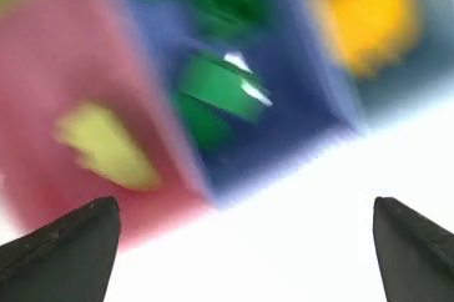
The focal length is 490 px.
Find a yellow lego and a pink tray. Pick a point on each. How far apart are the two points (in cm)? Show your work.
Yellow lego: pixel (90, 129), depth ≈ 23.1 cm
Pink tray: pixel (15, 73), depth ≈ 24.6 cm
Offset across the image ≈ 5.3 cm
Depth offset = 24.6 - 23.1 = 1.5 cm
Straight-line distance = √(offset across the image² + depth offset²) = √(5.3² + 1.5²) = 5.5 cm
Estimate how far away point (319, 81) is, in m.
0.220
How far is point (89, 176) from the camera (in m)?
0.266
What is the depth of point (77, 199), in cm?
26.6
